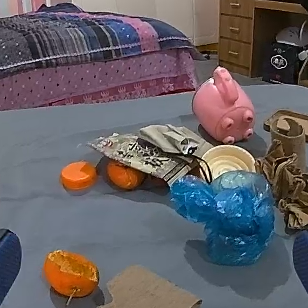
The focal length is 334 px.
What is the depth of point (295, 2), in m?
2.010
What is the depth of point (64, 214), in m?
0.316
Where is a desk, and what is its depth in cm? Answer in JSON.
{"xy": [255, 23], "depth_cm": 232.4}
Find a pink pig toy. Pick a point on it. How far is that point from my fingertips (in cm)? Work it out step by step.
Where the fingertips would meet: at (153, 226), depth ≈ 13.1 cm
Pink pig toy: at (223, 114), depth ≈ 41.7 cm
Ahead = object depth − fingertip depth = 41.7 − 13.1 = 28.6 cm
Right of the fingertips ≈ 8.8 cm
Down from the fingertips ≈ -6.6 cm
Distance = √(ahead² + right² + down²) = √(28.6² + 8.8² + (-6.6)²) = 30.6 cm
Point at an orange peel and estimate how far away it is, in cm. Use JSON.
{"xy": [72, 273], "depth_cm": 22.2}
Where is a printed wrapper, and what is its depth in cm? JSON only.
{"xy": [139, 155], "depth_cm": 36.8}
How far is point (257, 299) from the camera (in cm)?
22.1
